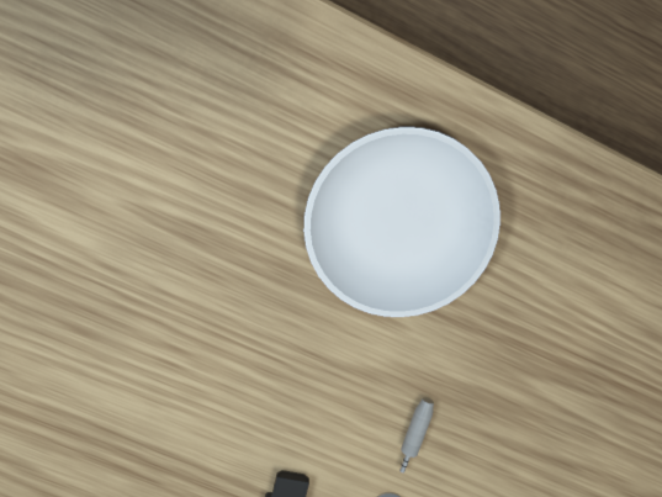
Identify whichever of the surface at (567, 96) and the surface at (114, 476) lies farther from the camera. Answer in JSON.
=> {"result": "surface at (567, 96)"}
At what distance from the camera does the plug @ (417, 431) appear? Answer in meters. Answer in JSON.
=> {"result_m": 0.357}
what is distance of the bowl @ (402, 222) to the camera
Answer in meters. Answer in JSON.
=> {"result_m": 0.326}
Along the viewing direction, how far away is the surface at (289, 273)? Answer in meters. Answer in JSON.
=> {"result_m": 0.335}
